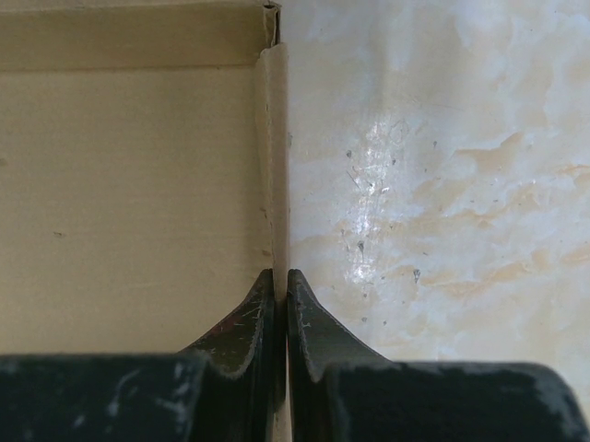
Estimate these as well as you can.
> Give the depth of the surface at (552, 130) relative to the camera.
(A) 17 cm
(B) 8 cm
(A)
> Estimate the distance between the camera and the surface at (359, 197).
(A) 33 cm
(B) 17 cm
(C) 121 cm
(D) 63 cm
(B)
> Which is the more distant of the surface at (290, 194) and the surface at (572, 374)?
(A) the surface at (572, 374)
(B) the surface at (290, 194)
(A)
